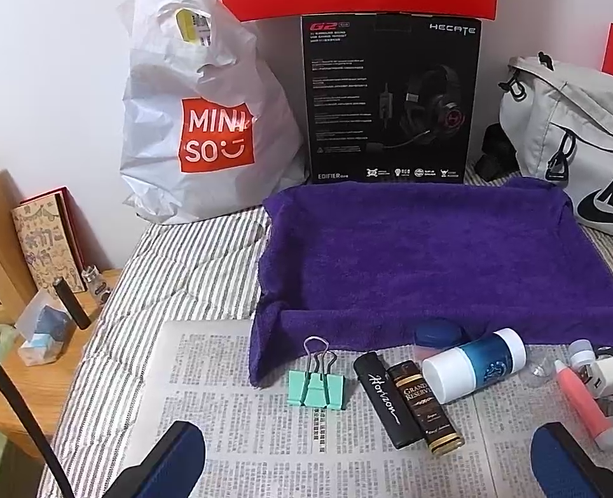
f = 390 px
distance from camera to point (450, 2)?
Its depth is about 35.6cm.
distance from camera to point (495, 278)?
Its depth is about 35.0cm.
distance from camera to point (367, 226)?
Its depth is about 44.1cm.
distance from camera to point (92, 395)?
Its depth is about 30.3cm.
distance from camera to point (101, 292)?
Its depth is about 64.7cm.
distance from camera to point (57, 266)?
Its depth is about 69.6cm.
